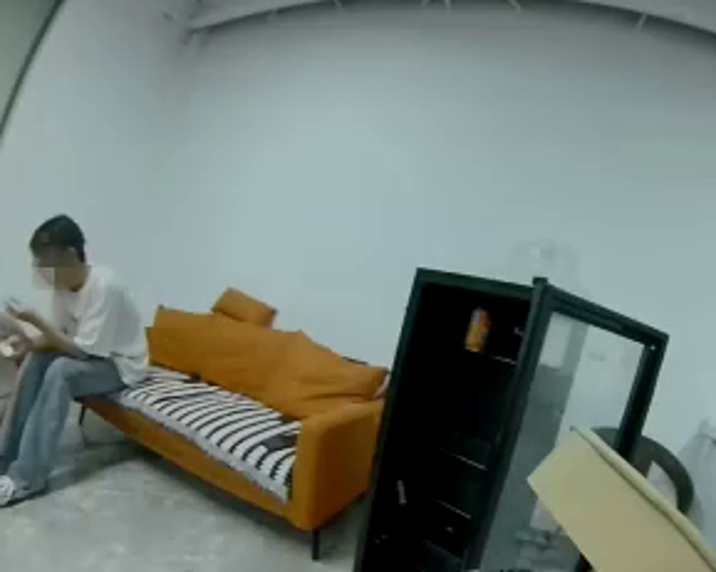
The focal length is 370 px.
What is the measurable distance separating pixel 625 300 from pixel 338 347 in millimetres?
1339

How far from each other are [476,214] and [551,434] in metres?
1.158

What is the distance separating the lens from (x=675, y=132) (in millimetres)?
1286

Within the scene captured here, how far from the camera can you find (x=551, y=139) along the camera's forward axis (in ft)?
5.070

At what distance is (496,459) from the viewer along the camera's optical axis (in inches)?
24.97

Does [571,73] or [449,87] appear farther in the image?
[449,87]

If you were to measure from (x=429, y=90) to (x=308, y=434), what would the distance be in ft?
5.610

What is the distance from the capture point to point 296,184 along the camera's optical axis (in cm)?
215.9

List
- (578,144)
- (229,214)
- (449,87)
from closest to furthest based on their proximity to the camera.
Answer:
(578,144)
(449,87)
(229,214)

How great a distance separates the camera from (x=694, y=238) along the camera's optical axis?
3.806ft

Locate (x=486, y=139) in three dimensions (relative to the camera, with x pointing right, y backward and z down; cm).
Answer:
(54.9, -169.1, -70.1)

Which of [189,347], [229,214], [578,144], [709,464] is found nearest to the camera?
[709,464]

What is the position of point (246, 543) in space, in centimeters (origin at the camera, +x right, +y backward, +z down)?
(-47.2, -121.1, 88.8)

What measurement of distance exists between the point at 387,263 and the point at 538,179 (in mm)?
778

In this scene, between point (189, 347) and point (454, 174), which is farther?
point (189, 347)

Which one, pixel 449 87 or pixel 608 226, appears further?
pixel 449 87

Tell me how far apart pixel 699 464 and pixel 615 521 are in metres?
1.585

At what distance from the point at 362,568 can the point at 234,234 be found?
74.68 inches

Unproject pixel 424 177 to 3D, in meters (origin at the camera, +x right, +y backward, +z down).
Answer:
(0.292, -1.799, -0.519)

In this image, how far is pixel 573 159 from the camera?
1477 millimetres

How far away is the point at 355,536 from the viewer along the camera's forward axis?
133.5 cm

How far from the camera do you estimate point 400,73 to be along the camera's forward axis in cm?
200.9

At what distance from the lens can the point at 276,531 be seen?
1.313m
